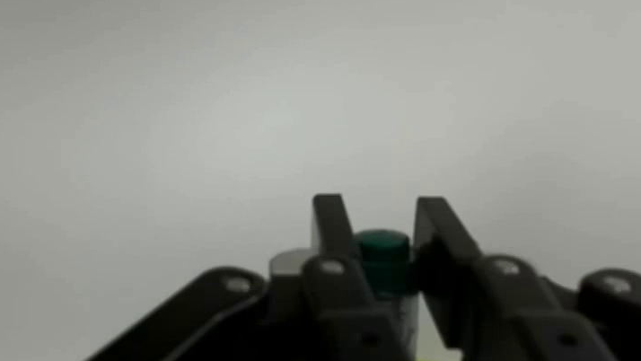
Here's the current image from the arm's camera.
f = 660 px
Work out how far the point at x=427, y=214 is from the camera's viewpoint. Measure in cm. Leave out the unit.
16.0
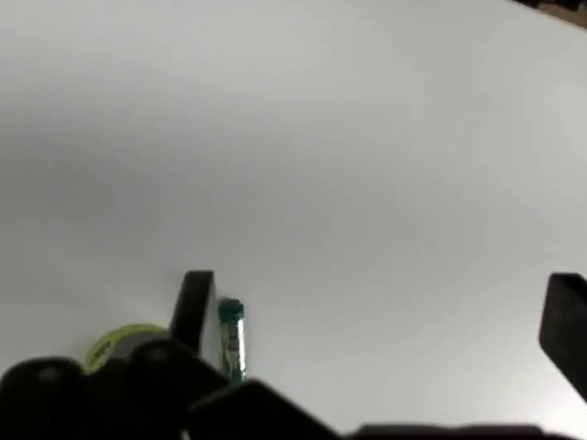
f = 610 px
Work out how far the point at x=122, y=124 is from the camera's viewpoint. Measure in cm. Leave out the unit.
39.8
